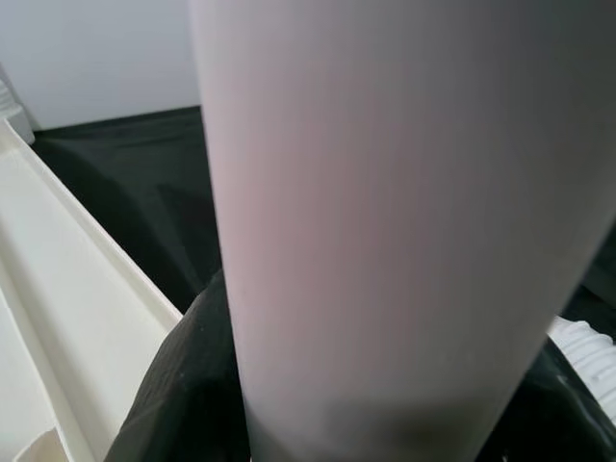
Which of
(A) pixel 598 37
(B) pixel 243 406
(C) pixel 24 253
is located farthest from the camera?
(C) pixel 24 253

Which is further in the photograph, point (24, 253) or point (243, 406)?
point (24, 253)

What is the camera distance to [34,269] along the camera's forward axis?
21.7cm

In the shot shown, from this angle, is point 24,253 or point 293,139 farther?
point 24,253

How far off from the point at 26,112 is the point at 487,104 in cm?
48.7

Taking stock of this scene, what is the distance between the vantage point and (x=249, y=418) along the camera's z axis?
0.201ft

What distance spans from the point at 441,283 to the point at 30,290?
0.228 meters

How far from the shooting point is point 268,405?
5.8 cm

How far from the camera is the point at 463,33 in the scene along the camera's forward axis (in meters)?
0.039

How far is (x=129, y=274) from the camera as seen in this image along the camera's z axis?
0.686 ft

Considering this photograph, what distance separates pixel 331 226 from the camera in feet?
0.161

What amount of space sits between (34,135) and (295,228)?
467 mm

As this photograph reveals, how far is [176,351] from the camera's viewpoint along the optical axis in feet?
0.197

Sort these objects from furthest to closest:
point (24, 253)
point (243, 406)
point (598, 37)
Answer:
point (24, 253) → point (243, 406) → point (598, 37)

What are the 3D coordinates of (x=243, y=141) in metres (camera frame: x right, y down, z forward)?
(-0.008, -0.011, 0.048)

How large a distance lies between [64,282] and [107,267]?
0.87 inches

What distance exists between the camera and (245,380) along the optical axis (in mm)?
59

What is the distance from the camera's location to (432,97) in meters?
0.042

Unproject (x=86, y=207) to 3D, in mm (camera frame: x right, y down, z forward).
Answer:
(-155, -14, 272)

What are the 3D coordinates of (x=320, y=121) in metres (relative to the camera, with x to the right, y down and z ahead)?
(0.001, -0.012, 0.044)

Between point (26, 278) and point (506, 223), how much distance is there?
0.243 m

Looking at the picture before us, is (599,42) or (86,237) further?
(86,237)

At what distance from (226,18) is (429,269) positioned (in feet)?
0.126
